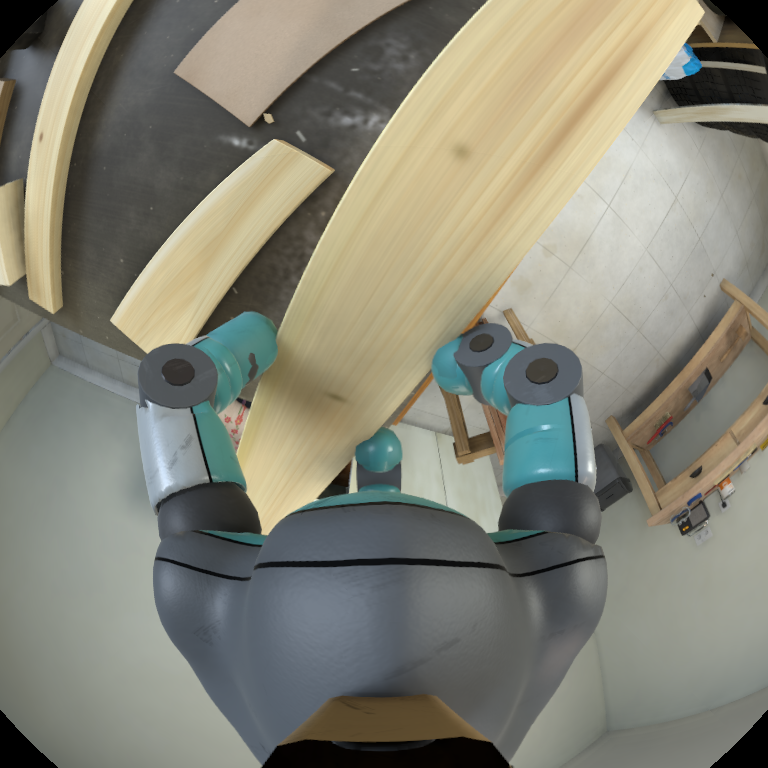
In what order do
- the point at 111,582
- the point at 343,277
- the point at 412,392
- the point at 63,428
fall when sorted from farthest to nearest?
the point at 63,428 → the point at 111,582 → the point at 412,392 → the point at 343,277

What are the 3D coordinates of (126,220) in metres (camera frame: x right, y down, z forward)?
(-0.212, -0.135, 0.160)

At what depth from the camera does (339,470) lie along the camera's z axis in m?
0.156

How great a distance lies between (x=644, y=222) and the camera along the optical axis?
90.8 centimetres

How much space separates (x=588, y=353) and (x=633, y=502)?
5.015ft

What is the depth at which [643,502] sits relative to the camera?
1.699 metres

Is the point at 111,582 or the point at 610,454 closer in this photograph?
the point at 111,582

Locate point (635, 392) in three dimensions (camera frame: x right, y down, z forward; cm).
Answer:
(181.2, 6.1, 166.0)

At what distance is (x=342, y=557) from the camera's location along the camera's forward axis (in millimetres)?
27

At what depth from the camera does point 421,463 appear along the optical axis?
1.587 metres

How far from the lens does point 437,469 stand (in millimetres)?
1602

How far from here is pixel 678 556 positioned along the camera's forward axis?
120.4 centimetres

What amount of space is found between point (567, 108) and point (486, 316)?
1.336 meters

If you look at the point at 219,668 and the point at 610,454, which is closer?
the point at 219,668

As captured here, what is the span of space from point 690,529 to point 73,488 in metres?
3.811

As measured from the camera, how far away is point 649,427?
5.095 ft

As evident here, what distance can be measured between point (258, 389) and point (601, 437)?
2643 millimetres

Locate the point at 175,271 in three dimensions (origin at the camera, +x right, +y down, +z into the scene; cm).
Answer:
(-15.8, -8.5, 18.1)

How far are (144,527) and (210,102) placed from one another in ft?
5.633

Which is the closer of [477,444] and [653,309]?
[477,444]

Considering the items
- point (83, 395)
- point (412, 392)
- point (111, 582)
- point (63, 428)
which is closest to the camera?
point (412, 392)

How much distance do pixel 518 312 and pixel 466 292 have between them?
1.364 m

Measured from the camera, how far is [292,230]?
0.188 metres
